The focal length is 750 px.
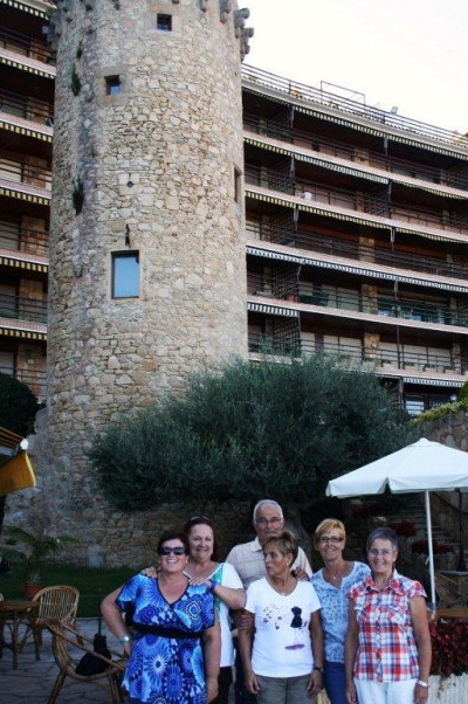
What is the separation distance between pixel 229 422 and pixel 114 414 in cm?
300

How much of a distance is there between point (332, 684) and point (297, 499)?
35.0 feet

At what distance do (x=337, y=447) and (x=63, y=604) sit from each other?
6.88 metres

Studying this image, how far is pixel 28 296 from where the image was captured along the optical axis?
27.8 meters

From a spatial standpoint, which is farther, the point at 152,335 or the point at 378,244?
the point at 378,244

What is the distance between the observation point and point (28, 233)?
93.0 ft

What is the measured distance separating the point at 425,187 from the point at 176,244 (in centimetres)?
2358

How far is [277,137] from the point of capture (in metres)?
35.3

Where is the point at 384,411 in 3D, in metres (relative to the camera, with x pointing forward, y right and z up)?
(15.56, 3.11, -1.22)

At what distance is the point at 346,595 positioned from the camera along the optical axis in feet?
14.1

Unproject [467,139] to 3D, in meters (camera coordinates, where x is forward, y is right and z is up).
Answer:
(40.76, 12.41, 11.27)

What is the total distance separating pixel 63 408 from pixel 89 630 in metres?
7.21

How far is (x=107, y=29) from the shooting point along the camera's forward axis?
59.3ft

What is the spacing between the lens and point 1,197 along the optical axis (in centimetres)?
2712

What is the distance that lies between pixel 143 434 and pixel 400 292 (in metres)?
24.8

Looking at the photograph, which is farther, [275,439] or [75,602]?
[275,439]

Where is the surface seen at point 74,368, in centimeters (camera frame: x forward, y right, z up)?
(1679, -356, -38)

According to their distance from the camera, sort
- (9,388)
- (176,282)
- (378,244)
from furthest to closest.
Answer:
(378,244) → (9,388) → (176,282)

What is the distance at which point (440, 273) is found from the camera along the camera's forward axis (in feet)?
124

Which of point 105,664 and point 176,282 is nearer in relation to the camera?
point 105,664

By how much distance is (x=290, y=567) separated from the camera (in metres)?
4.40

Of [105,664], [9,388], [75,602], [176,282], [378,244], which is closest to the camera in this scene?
[105,664]

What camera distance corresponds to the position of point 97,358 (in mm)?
16431
